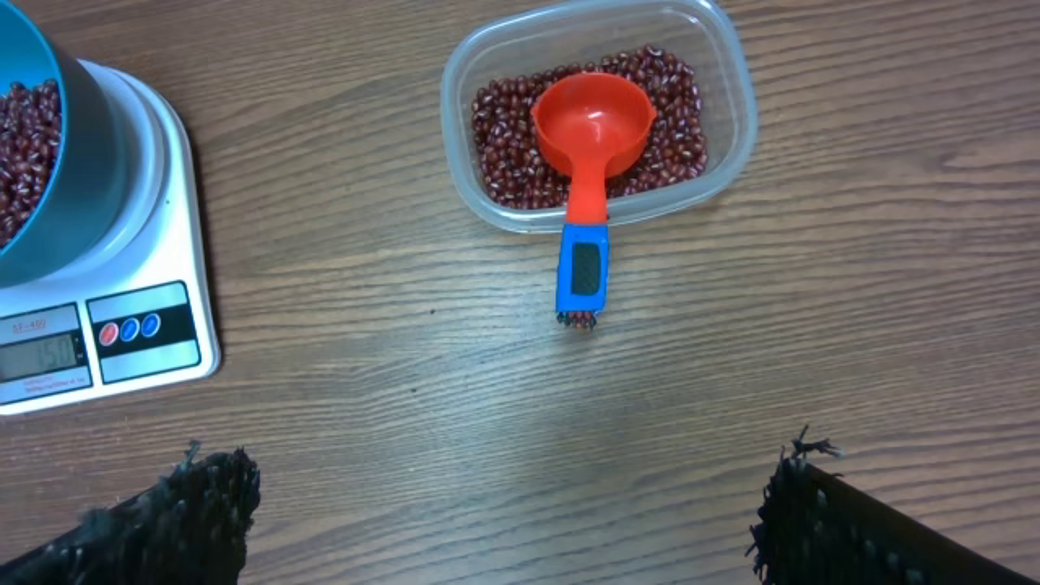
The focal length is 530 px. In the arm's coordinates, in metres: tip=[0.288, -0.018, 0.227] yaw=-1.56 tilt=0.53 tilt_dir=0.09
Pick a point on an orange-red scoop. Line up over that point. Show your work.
Orange-red scoop: pixel (593, 121)
Going straight down, the gripper lands at: (536, 385)
Offset right in the image ≈ 0.035 m
Offset up in the image ≈ 0.160 m
Image right, in the arm's axes = (cos(yaw), sin(yaw)) = (cos(-1.56), sin(-1.56)) = (0.011, -1.000)
Image up, in the arm's axes = (-sin(yaw), cos(yaw)) = (1.000, 0.011)
Move = offset right × image right + offset up × image up = 0.035 × (0.011, -1.000) + 0.160 × (1.000, 0.011) = (0.160, -0.033) m
Goal = tip + move = (0.288, -0.018) + (0.160, -0.033) = (0.448, -0.051) m
Distance to move = √(0.160² + (-0.033)²) = 0.163 m
Already lined up (within 0.02 m)? 0.163 ≥ 0.02, so no
